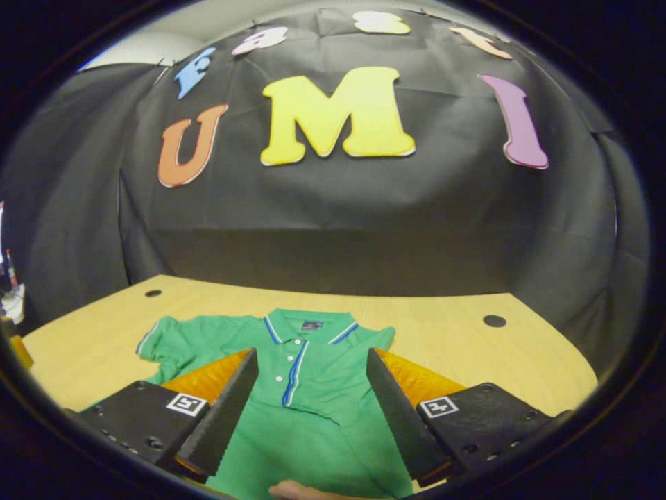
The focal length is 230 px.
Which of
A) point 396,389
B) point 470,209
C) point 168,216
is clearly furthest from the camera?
point 168,216

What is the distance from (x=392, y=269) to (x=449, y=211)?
19.0 cm

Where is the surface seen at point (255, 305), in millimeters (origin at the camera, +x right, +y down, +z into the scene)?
(-175, 145, 470)

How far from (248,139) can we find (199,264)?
17.04 inches

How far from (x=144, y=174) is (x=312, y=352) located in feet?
2.98

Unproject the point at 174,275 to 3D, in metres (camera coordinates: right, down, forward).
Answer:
(-0.545, 0.096, 0.620)

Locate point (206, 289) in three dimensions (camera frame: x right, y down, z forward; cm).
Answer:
(-35.5, 12.5, 54.4)

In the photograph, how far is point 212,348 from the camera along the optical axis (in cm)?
28.7

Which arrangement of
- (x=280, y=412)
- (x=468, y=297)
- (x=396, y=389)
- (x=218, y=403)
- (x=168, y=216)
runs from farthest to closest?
(x=168, y=216)
(x=468, y=297)
(x=280, y=412)
(x=396, y=389)
(x=218, y=403)

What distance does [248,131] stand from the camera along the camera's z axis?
1.592ft

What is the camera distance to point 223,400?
0.230 ft

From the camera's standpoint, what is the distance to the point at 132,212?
23.19 inches

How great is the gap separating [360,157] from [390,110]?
15.9cm

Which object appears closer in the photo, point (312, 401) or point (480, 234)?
point (312, 401)

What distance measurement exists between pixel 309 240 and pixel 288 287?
0.15m

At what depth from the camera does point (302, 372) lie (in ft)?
0.83

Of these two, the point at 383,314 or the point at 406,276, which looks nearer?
the point at 383,314

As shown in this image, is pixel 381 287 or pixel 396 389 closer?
pixel 396 389

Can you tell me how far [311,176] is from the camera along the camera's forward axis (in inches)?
18.18

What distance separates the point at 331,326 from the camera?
37.9cm

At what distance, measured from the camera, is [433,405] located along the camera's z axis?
0.06 meters

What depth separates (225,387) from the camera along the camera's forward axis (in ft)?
0.27

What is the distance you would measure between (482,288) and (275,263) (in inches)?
20.82
